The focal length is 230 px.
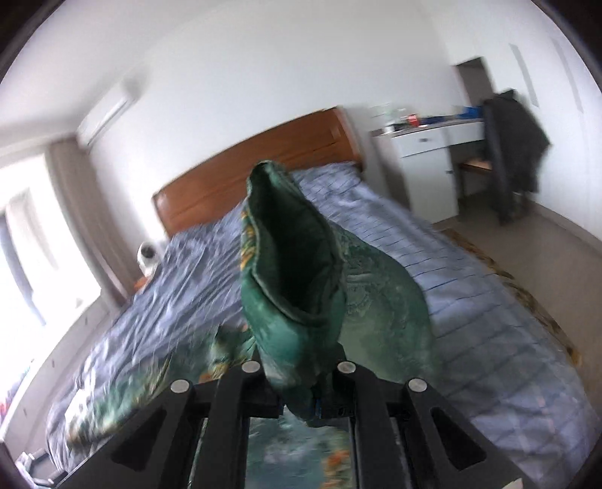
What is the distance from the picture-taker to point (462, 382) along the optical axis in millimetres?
222

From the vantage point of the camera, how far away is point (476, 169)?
4.153ft

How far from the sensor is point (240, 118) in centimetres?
159.0

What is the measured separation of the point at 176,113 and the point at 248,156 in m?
0.861

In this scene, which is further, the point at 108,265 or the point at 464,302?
the point at 108,265

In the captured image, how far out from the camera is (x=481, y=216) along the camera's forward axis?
137.3 centimetres

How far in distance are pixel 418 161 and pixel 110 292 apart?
3124 millimetres

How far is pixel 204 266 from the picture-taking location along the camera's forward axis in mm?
1157

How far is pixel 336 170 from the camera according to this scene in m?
1.383

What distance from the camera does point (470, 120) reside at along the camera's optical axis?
1123mm

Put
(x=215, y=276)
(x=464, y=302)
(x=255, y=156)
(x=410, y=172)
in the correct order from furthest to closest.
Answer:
(x=255, y=156)
(x=410, y=172)
(x=215, y=276)
(x=464, y=302)

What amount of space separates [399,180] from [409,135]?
0.371 meters

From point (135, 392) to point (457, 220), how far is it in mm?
2058

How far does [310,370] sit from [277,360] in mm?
12

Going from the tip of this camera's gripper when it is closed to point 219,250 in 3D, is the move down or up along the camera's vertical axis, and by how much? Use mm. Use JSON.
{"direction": "up", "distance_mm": 87}

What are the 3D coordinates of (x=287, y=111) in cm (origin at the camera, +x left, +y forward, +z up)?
(8.1, 156.6, 117.5)

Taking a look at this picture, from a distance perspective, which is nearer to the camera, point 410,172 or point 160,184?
point 410,172

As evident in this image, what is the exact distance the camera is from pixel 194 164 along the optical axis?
5.775 ft

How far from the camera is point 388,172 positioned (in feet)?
5.408

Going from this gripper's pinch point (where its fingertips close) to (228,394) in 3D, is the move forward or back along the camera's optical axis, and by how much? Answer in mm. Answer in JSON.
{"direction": "back", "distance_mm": 65}

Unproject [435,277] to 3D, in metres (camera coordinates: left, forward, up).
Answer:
(-0.280, 0.408, -0.037)

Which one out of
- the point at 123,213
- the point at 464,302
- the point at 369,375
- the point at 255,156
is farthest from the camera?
the point at 123,213

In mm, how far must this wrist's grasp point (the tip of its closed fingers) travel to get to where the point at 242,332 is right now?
448

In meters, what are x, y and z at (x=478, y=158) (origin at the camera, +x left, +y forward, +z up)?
(-1.434, 1.289, 0.799)

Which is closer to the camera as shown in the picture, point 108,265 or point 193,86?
point 193,86

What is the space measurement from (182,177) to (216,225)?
585mm

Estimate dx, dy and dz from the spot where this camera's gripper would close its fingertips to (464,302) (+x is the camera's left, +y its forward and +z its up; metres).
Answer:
(-0.293, 0.195, -0.040)
